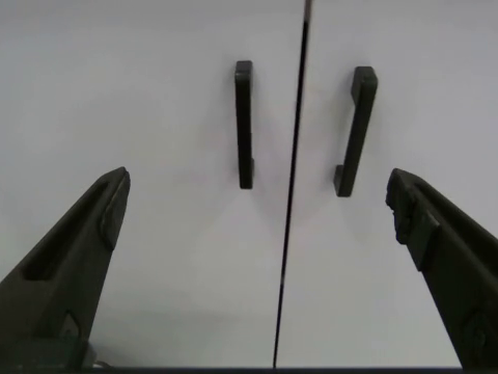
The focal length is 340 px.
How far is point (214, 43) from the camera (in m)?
0.23
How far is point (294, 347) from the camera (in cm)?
48.4
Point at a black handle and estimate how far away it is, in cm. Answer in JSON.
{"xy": [364, 84], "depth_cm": 21.5}
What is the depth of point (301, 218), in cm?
32.2
